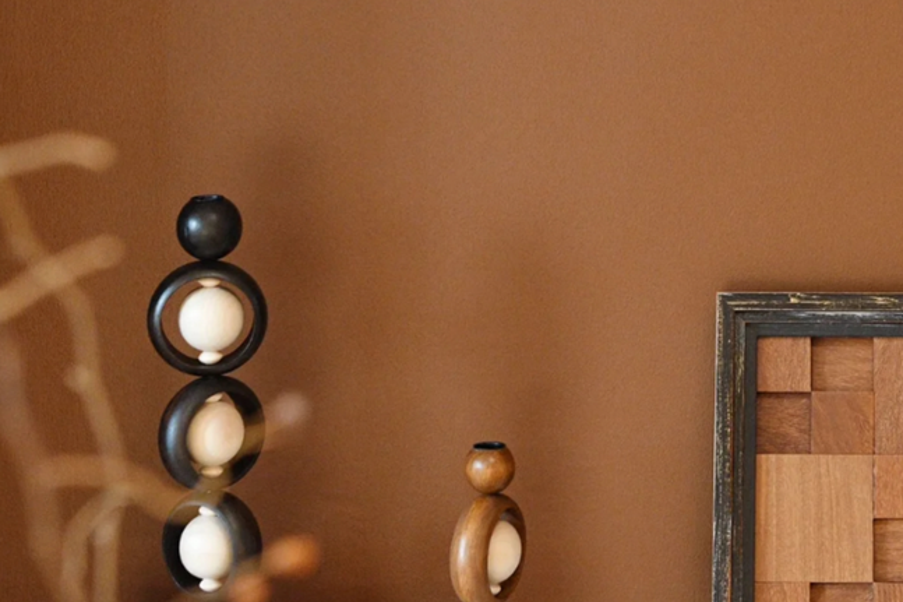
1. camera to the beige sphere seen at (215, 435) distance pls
It's about 1.53 metres away.
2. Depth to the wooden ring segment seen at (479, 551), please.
Somewhere near 1.52 metres.
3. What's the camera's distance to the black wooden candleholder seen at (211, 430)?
1.53 metres or so.
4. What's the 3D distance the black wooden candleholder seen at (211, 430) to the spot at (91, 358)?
About 0.19 metres.
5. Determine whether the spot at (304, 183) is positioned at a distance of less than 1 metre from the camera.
No
